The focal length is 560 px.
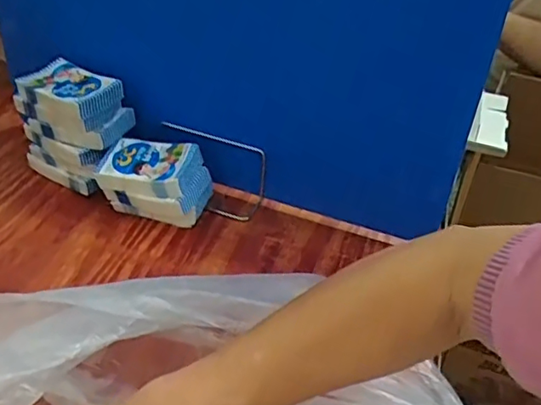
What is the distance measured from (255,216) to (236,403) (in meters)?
0.370

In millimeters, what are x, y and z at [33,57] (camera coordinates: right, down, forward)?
(-300, -184, 709)

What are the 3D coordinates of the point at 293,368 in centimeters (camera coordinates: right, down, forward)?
(1.4, 10.2, 34.5)

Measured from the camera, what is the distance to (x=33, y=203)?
2.272 feet

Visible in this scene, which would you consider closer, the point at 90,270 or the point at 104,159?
the point at 90,270

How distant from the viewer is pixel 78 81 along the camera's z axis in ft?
2.178

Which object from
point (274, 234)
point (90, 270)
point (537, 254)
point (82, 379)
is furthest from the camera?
point (274, 234)

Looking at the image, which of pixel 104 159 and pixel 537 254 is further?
pixel 104 159

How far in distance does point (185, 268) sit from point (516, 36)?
78.2cm

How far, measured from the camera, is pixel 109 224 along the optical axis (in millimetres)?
670

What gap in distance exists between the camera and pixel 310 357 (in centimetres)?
34.8

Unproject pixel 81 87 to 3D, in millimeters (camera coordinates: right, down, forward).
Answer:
(-222, -136, 656)

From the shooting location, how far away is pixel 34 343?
1.167 feet

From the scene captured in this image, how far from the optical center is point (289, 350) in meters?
0.345

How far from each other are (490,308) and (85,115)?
0.496 m

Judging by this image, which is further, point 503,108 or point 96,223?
point 503,108

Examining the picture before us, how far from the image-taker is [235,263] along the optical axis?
2.045 feet

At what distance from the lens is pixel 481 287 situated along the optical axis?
12.45 inches

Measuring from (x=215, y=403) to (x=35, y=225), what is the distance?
0.417 metres

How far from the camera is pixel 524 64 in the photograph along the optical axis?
1068 mm

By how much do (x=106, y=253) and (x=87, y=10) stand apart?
28.1cm

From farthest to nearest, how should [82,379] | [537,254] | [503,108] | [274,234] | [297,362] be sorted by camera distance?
[503,108] → [274,234] → [82,379] → [297,362] → [537,254]

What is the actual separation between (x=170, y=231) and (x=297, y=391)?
0.353m
